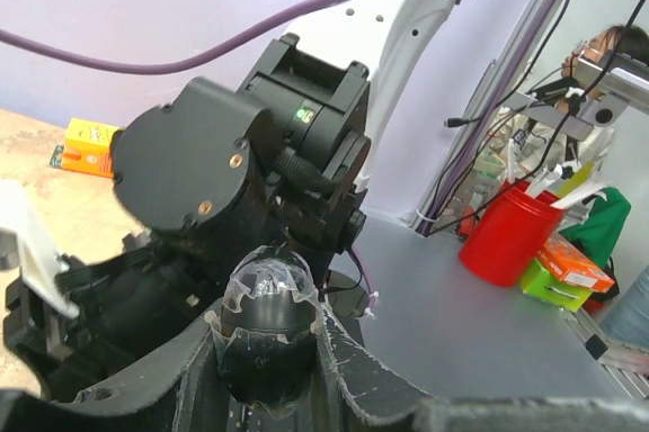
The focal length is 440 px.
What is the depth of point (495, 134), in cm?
72.3
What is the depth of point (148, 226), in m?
0.163
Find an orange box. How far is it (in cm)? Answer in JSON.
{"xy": [565, 261], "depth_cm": 70.4}
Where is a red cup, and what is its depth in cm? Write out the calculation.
Location: (517, 222)
Edge pixels: (479, 277), (535, 198)
Size in the image = √((535 − 479)² + (277 − 198)²) = 97 px
Real size ≈ 15.2 cm
Depth = focal length × real size ÷ size in the image = 440 × 15.2 ÷ 97 = 68.9 cm
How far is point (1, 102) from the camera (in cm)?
69.6
